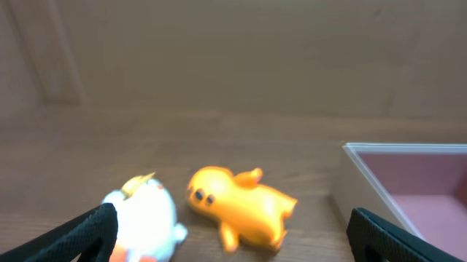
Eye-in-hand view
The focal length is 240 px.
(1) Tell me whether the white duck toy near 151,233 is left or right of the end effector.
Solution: Left
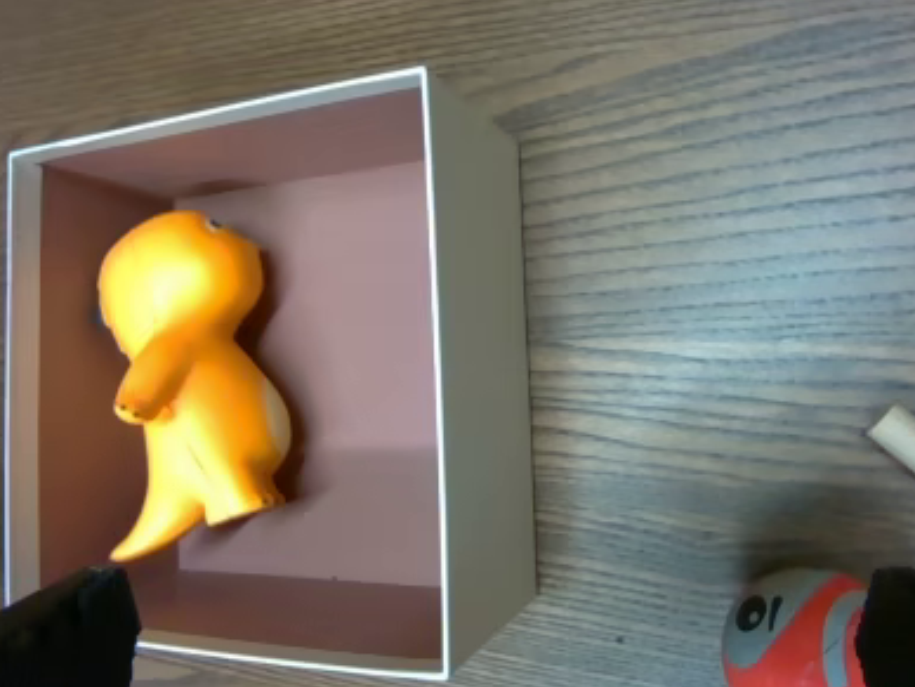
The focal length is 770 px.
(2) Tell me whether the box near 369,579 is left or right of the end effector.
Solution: Left
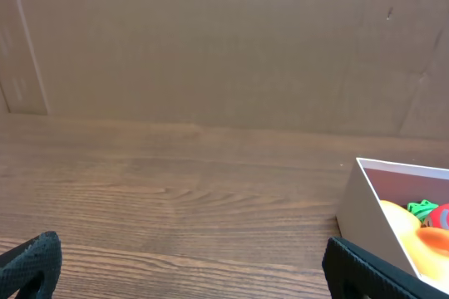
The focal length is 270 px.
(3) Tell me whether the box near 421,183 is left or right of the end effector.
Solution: Right
